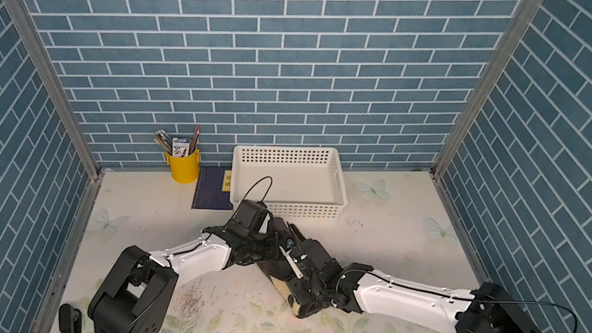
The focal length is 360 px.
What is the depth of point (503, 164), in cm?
96.0
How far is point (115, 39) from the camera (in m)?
0.917
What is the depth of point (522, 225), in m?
0.890
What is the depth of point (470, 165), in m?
1.106
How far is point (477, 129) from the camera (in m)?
1.072
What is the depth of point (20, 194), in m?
0.874
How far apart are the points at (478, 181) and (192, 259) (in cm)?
90.2
